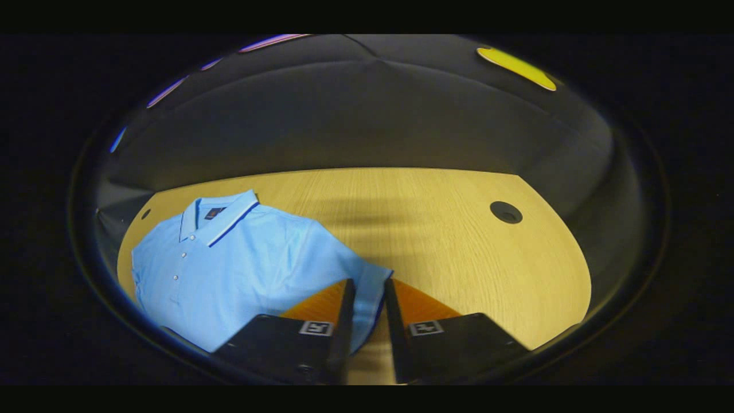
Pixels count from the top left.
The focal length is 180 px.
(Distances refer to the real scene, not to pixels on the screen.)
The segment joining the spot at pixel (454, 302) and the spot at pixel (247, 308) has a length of 8 in.
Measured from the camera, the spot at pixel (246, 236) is 7 in away.
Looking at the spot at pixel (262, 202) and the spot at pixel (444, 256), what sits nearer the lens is the spot at pixel (444, 256).
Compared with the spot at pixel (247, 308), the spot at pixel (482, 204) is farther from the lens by 4 in.
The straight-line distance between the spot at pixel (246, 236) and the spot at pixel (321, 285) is 5 in.
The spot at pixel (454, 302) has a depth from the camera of 5 in.
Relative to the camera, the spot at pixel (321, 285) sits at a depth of 6 in.
